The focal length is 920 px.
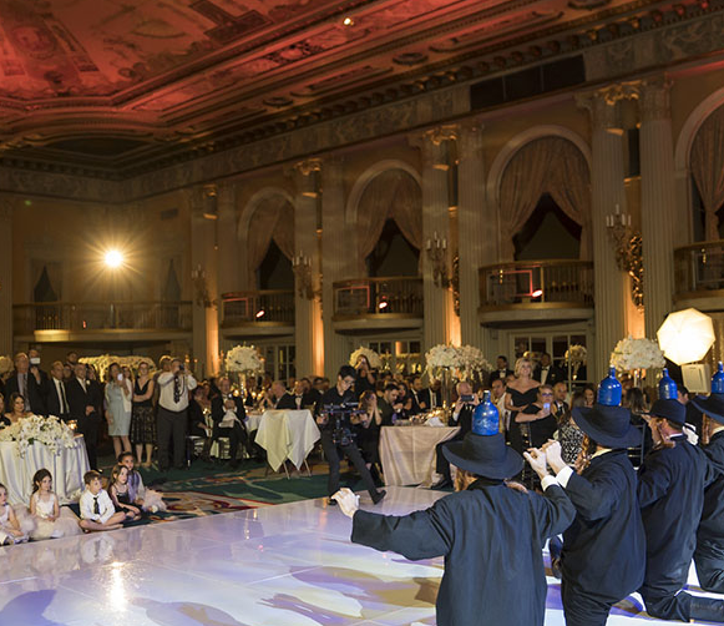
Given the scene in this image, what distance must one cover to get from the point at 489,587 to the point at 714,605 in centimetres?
199

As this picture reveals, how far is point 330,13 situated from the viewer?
52.6ft

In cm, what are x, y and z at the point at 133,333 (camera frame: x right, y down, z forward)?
(-559, 51, 2285)

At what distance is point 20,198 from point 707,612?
21.8m

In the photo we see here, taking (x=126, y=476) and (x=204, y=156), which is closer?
(x=126, y=476)

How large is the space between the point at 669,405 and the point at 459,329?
12767 mm

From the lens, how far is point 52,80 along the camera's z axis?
19866 mm

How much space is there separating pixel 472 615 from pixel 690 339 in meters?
10.1

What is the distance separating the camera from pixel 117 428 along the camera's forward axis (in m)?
13.2

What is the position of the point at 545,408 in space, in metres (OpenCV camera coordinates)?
(1.90, 0.99, 9.49)

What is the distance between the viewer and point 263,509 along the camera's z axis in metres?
9.23

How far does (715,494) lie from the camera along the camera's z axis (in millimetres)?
5277

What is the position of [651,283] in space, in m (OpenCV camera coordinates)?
(4.67, -0.47, 14.79)

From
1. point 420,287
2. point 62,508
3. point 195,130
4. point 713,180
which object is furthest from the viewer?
point 195,130

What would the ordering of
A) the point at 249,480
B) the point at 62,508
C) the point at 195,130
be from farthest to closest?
the point at 195,130 > the point at 249,480 > the point at 62,508

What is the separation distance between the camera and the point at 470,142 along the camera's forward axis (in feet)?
57.6

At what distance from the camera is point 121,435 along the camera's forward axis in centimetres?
1320

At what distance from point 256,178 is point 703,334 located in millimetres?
12301

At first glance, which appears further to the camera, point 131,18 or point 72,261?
point 72,261

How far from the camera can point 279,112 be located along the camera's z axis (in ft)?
67.0

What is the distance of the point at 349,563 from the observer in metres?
6.65

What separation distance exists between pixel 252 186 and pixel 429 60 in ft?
20.7

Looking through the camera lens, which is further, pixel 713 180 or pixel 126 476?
pixel 713 180
